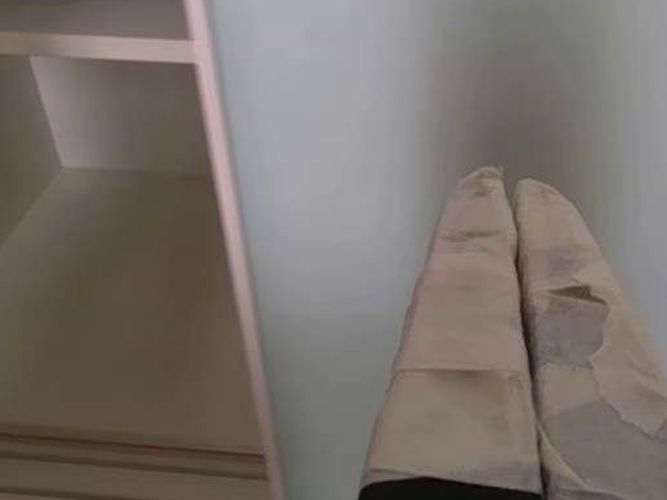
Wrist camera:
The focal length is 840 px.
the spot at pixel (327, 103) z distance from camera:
51.4 cm
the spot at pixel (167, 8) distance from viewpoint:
63.8 cm
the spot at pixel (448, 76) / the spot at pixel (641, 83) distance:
11.3 cm
